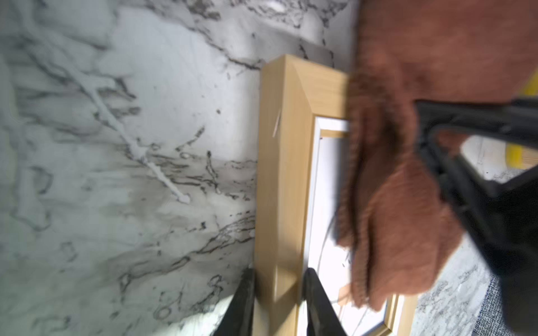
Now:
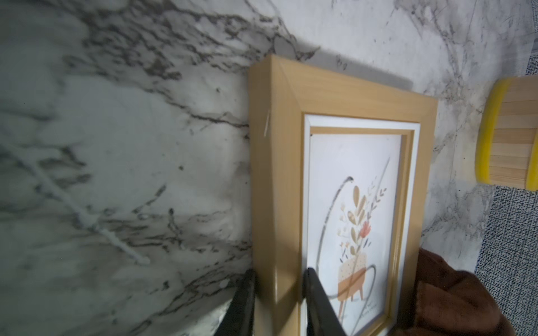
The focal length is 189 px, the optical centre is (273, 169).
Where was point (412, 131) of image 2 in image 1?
hidden
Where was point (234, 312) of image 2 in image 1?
on the gripper
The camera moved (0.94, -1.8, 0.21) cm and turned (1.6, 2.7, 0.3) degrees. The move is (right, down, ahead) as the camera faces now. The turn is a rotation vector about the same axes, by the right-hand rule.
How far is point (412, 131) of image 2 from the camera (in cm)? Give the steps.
In image 1: hidden, so can't triangulate
Depth ≈ 12.4 cm
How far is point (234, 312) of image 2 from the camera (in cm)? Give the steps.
In image 1: it moves with the camera, so can't triangulate
Depth ≈ 6.5 cm
